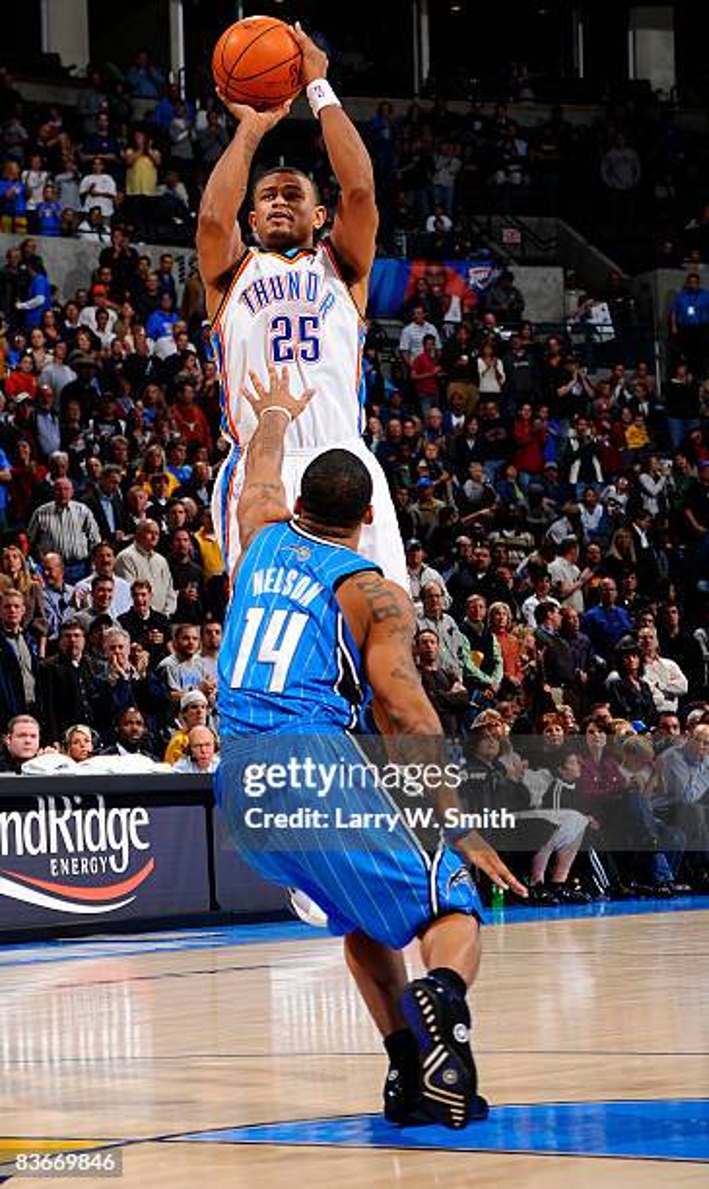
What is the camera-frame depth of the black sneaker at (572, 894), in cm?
1525.0
